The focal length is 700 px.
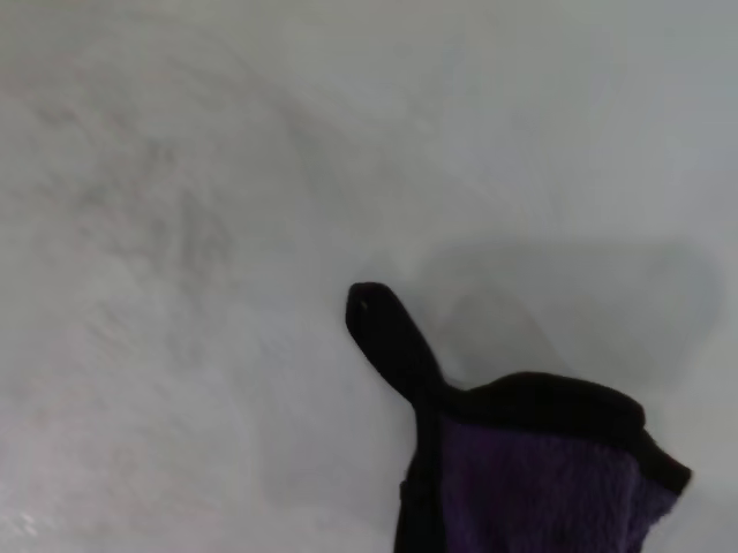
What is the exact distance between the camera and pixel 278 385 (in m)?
0.224

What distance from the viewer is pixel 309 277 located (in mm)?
224

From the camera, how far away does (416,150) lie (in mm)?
233

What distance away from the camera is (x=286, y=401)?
22.4cm

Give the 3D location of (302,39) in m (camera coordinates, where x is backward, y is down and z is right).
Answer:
(-0.224, -0.076, -0.024)

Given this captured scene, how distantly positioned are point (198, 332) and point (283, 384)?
0.031 meters

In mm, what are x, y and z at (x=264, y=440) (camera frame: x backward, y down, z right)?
(-222, 52, -36)

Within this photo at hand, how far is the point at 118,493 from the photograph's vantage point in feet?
0.707

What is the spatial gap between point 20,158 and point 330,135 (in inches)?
3.70

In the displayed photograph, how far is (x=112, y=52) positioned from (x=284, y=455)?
13.5cm

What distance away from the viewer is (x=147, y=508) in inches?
8.51

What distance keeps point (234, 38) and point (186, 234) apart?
63mm

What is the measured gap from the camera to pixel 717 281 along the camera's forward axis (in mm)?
243

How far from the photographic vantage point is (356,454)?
0.741ft

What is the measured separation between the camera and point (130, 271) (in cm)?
21.9

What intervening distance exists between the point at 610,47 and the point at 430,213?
3.37 inches

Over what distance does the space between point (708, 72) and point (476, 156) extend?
8.7 cm

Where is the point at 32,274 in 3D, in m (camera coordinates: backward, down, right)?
(-0.214, -0.001, -0.105)
